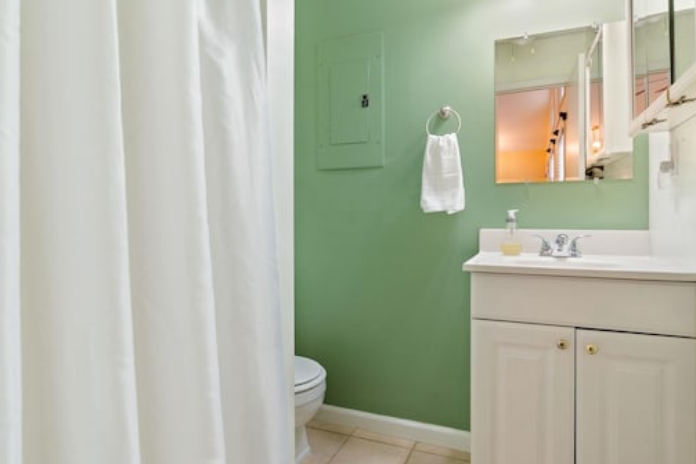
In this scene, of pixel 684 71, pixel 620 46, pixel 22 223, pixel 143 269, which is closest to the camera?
pixel 22 223

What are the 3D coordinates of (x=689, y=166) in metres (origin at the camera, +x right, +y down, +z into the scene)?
(0.96, -0.18, 0.97)

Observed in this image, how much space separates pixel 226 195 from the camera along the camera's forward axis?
577mm

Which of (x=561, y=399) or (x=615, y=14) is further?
(x=615, y=14)

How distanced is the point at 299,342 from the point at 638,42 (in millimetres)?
1918

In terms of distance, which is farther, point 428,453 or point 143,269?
point 428,453

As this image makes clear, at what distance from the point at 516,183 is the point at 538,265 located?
54 centimetres

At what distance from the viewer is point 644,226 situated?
1368mm

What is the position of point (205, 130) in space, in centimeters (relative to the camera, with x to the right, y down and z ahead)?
(-20, -15, 57)

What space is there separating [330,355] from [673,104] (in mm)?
1709

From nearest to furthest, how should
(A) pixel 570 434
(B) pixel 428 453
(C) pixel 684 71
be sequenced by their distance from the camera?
(C) pixel 684 71 → (A) pixel 570 434 → (B) pixel 428 453

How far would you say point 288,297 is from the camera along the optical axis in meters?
0.74

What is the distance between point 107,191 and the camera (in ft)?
1.36

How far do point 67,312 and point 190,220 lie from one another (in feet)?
0.49

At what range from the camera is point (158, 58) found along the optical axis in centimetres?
48

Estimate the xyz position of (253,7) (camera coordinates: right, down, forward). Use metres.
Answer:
(-0.15, -0.36, 0.61)

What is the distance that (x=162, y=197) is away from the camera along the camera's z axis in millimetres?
483

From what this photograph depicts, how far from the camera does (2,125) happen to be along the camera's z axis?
349mm

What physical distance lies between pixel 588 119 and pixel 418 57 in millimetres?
791

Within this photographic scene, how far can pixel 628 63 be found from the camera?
1182 millimetres

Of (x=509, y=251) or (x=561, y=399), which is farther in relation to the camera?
(x=509, y=251)

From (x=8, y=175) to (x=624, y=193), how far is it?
5.70 ft

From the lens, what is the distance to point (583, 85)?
4.76ft
